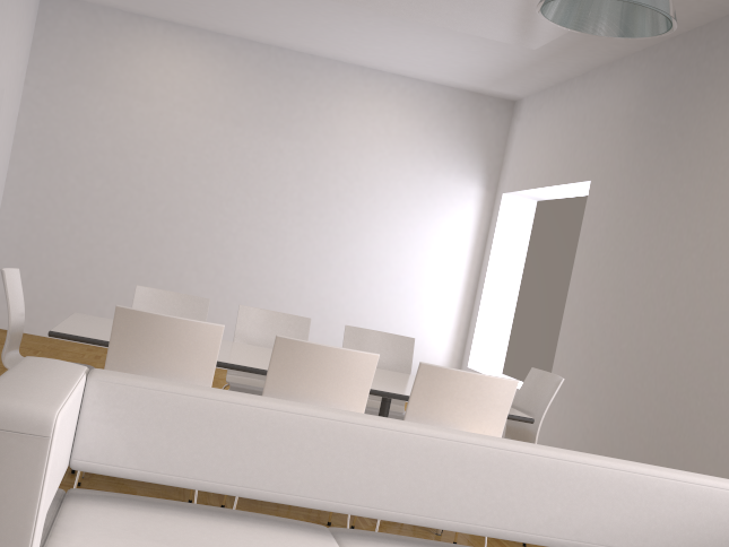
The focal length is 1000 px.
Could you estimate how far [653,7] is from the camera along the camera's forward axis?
3211 mm

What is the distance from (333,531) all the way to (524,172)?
7.99m

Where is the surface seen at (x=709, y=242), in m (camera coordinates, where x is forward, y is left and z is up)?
(6.64, -2.24, 0.20)

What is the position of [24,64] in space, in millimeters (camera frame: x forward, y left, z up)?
(10054, 3446, 2112)

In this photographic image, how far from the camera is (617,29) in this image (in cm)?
360

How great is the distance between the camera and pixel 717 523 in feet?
9.71

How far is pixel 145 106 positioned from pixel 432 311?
3.81 meters

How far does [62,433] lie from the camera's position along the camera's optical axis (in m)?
2.16

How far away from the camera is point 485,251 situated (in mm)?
11199

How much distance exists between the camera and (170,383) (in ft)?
8.93

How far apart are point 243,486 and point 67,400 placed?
656mm

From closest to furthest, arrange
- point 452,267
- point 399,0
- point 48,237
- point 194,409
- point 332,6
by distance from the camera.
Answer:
point 194,409 < point 399,0 < point 332,6 < point 48,237 < point 452,267

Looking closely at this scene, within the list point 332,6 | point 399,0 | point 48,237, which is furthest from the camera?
point 48,237

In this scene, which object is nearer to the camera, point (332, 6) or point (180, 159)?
point (332, 6)

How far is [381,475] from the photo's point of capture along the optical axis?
2.76 m

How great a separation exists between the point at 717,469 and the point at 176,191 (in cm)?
644

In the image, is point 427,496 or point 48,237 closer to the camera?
point 427,496

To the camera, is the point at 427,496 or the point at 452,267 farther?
the point at 452,267

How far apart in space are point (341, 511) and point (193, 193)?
819cm

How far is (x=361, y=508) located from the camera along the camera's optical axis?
2.74 m

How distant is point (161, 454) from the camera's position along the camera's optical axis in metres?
2.64

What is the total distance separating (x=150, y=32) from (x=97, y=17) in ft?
1.84

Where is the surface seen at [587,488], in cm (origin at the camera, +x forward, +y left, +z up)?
(289, -64, -62)
